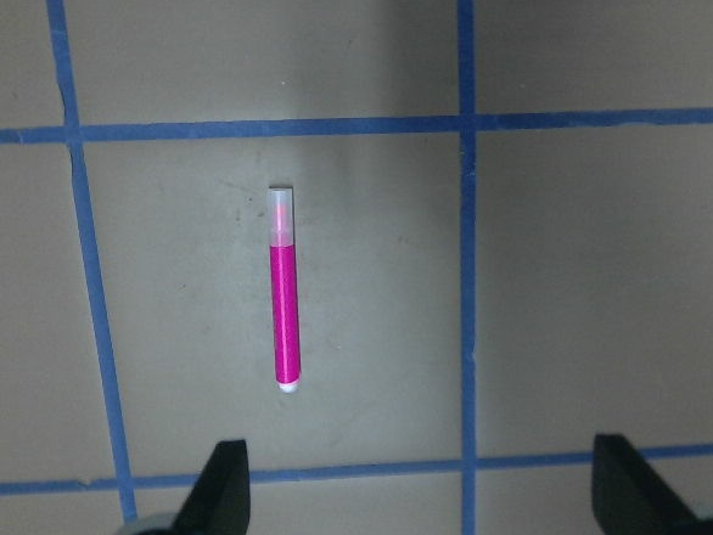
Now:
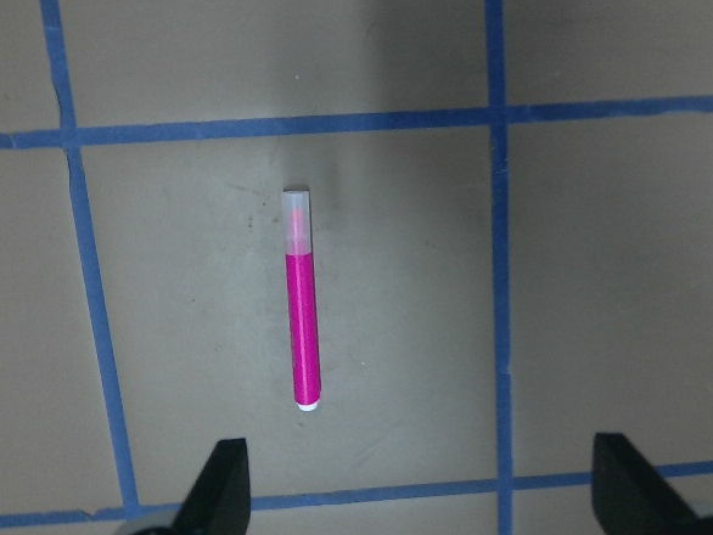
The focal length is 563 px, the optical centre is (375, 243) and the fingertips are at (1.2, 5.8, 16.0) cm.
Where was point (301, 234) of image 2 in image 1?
[284, 227]
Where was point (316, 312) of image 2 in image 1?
[297, 299]
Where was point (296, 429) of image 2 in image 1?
[277, 408]
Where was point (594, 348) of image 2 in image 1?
[552, 339]
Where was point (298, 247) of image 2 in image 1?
[281, 239]
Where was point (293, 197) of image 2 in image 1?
[278, 194]
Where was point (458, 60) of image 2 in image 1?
[431, 70]
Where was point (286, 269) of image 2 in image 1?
[270, 259]
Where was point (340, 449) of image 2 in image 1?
[317, 427]
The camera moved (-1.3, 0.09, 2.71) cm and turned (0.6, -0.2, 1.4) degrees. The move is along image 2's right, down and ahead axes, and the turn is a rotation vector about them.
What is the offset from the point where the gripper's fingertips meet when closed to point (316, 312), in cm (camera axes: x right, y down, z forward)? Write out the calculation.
In image 1: (297, 299)
Lens distortion: small
Corrected for the turn = (297, 299) rotated by (-0.6, 0.2, -1.4) degrees = (300, 307)
Parallax in x = 300 - 316 = -16 px
Pixels from centre = 300 - 375 = -75 px
Depth = (focal length * move right - pixels from centre * move ahead) / parallax = (563 * (-1.3) - (-75) * 2.71) / (-16) = (-731.9 - (-203.25)) / (-16) = -528.65 / (-16) = 33.0 cm
Right of the camera = (x - centre x) * depth / focal length = (316 - 375) * 33.0 / 563 = -3.5 cm
Down from the camera = (y - centre y) * depth / focal length = (312 - 243) * 33.0 / 563 = 4.0 cm
From the fingertips = (right, down, depth) - fingertips = (-3.5, 4.0, 33.0) - (1.2, 5.8, 16.0) = (-4.7, -1.8, 17.0) cm
Would the fingertips close on that exact spot? no
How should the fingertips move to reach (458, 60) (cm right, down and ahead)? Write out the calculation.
In image 1: (431, 70)
Lens distortion: small
Corrected for the turn = (431, 70) rotated by (-0.6, 0.2, -1.4) degrees = (429, 75)
Parallax in x = 429 - 458 = -29 px
Pixels from centre = 429 - 375 = 54 px
Depth = (focal length * move right - pixels from centre * move ahead) / parallax = (563 * (-1.3) - 54 * 2.71) / (-29) = (-731.9 - 146.34) / (-29) = -878.24 / (-29) = 30.3 cm
Right of the camera = (x - centre x) * depth / focal length = (458 - 375) * 30.3 / 563 = 4.5 cm
Down from the camera = (y - centre y) * depth / focal length = (60 - 243) * 30.3 / 563 = -9.8 cm
From the fingertips = (right, down, depth) - fingertips = (4.5, -9.8, 30.3) - (1.2, 5.8, 16.0) = (3.3, -15.6, 14.3) cm
Would the fingertips close on that exact spot? no
